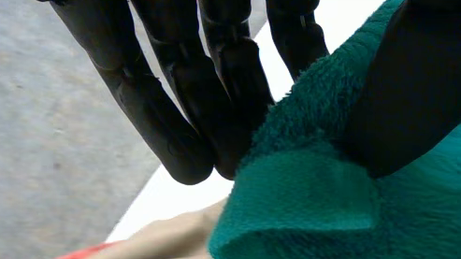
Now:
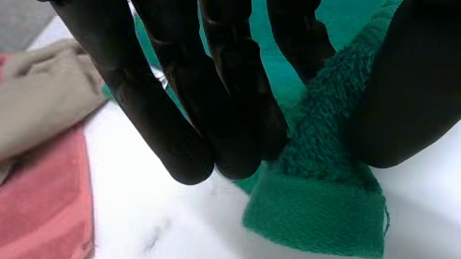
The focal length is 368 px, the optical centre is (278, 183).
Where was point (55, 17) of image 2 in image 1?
[147, 185]
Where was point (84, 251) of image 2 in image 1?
out of view
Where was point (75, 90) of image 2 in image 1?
out of view
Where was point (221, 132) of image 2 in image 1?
moved
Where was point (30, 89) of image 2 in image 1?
out of view
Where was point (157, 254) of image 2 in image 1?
out of view
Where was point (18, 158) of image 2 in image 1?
out of view
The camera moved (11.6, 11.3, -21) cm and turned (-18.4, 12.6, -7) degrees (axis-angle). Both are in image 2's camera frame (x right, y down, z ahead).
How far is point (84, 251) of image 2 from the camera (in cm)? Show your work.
Same point in image 1: out of view, so can't triangulate
Depth ≈ 27.7 cm
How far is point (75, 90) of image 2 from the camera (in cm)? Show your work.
Same point in image 1: out of view, so can't triangulate
Depth ≈ 35.0 cm
